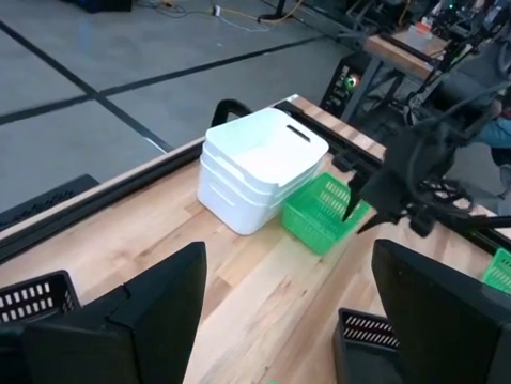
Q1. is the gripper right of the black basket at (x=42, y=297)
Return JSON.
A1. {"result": true}

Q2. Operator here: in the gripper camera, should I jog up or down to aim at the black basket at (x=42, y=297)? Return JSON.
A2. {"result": "down"}

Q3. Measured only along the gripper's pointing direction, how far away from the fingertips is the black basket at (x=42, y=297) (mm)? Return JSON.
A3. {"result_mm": 220}

